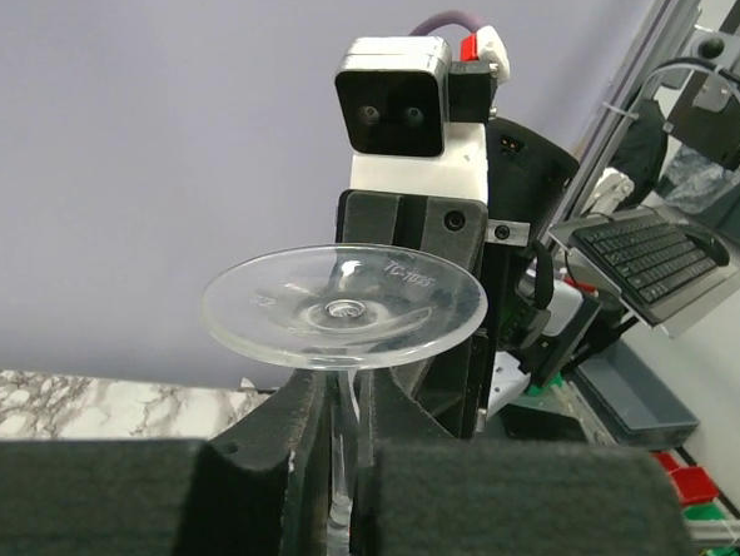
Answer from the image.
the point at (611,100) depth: 0.60 m
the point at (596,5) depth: 0.55 m
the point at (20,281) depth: 0.61 m
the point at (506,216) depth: 0.26 m
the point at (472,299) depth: 0.13 m
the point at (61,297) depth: 0.63 m
